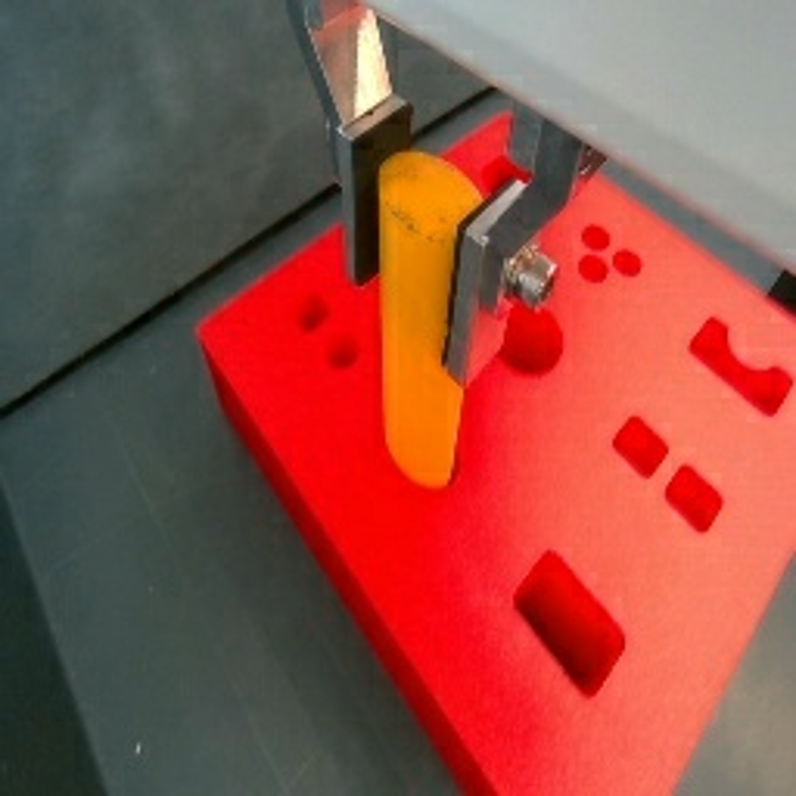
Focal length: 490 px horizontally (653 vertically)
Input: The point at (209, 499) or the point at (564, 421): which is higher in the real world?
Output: It's the point at (564, 421).
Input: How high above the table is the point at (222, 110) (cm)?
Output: Its height is 5.4cm.
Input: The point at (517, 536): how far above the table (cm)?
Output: Its height is 4.9cm.
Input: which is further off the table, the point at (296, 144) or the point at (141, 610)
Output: The point at (296, 144) is higher.
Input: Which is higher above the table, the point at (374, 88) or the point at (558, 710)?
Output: It's the point at (374, 88).
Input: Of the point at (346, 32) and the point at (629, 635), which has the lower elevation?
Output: The point at (629, 635) is lower.
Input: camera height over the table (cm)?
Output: The camera is at 22.2cm.
